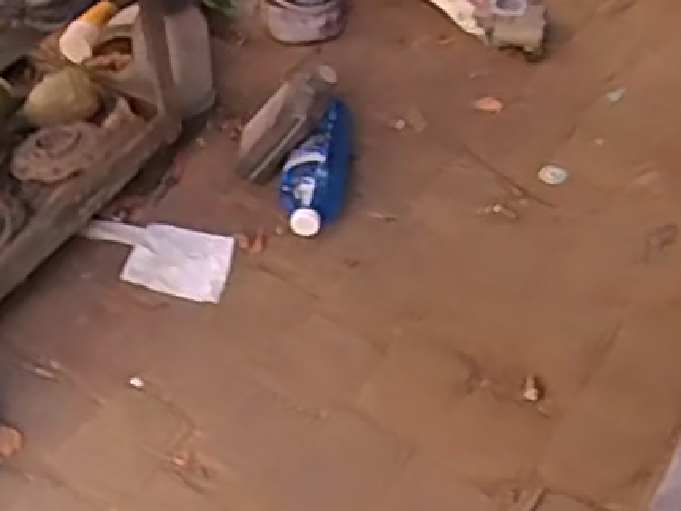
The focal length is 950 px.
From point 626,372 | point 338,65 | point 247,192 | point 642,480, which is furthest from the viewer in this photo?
point 338,65

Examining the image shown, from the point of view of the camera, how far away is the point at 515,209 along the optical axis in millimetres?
1421

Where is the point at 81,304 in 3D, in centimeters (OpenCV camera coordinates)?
(-35.2, 6.6, 128.4)

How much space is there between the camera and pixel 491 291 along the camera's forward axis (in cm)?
131.1

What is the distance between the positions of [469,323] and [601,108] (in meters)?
0.528

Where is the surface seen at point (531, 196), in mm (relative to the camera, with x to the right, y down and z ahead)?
(289, -89, 1441)

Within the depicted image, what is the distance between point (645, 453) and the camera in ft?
3.786

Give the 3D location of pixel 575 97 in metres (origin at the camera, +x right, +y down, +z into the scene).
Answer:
(0.398, -0.268, 1.598)

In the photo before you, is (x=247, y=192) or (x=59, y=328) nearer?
(x=59, y=328)

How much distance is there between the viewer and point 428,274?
132.2 cm

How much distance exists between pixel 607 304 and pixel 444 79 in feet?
1.641

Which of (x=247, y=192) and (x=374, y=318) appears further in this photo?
(x=247, y=192)

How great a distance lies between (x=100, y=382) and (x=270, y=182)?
1.289ft

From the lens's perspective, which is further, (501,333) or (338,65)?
(338,65)

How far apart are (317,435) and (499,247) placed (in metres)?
0.414

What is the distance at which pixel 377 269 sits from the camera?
1319 millimetres

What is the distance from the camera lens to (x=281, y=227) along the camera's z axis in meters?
1.368

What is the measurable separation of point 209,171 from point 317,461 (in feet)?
1.687

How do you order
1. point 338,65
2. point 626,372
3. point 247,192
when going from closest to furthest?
1. point 626,372
2. point 247,192
3. point 338,65

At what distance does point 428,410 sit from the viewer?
1.183 metres

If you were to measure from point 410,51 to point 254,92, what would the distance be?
11.21 inches

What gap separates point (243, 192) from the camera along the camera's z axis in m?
1.412

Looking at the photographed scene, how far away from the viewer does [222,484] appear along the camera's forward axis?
43.46 inches
